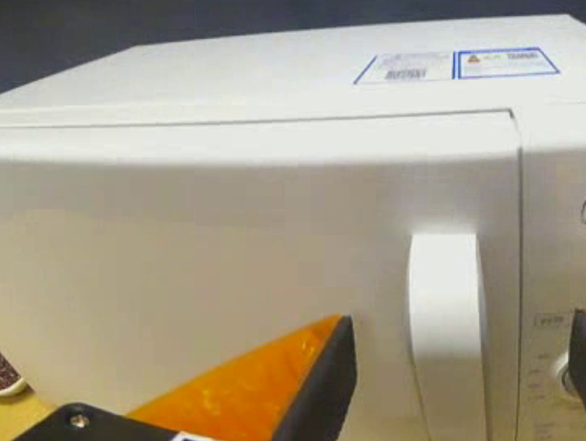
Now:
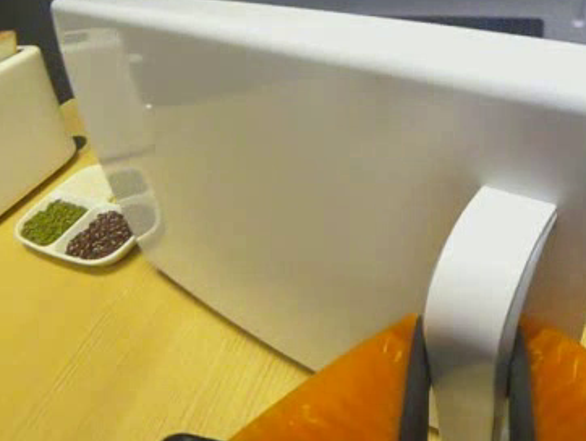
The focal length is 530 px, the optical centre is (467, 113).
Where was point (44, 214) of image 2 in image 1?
out of view
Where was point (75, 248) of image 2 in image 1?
out of view
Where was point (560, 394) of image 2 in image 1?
on the gripper
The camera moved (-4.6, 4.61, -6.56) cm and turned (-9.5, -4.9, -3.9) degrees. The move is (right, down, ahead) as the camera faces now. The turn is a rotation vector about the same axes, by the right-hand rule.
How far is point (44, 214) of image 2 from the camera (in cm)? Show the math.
Match in image 1: out of view, so can't triangulate
Depth by eye ≈ 39.1 cm
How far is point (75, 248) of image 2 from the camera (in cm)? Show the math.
Match in image 1: out of view, so can't triangulate
Depth by eye ≈ 35.5 cm
